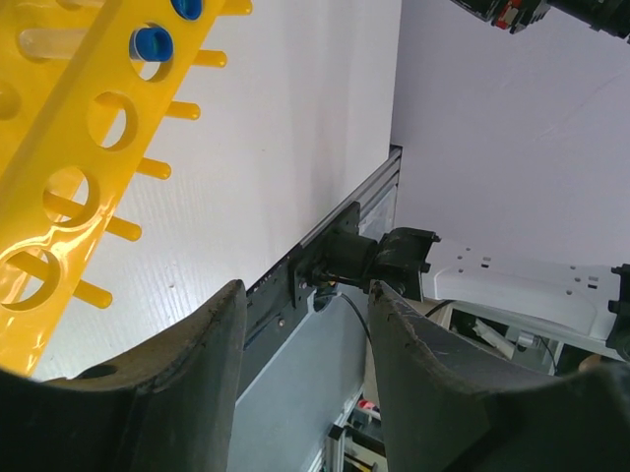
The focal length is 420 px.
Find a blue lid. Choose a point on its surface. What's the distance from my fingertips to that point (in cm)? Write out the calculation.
Where the fingertips would meet: pixel (307, 288), depth ~ 14.9 cm
Blue lid: pixel (151, 41), depth ~ 16.1 cm
Ahead = object depth - fingertip depth = 16.1 - 14.9 = 1.2 cm
Right of the fingertips ~ -6.0 cm
Down from the fingertips ~ -9.3 cm
Total distance = sqrt(ahead**2 + right**2 + down**2) = sqrt(1.2**2 + (-6.0)**2 + (-9.3)**2) = 11.1 cm
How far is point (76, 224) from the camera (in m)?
0.155
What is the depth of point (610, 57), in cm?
58.6
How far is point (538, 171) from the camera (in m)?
0.706
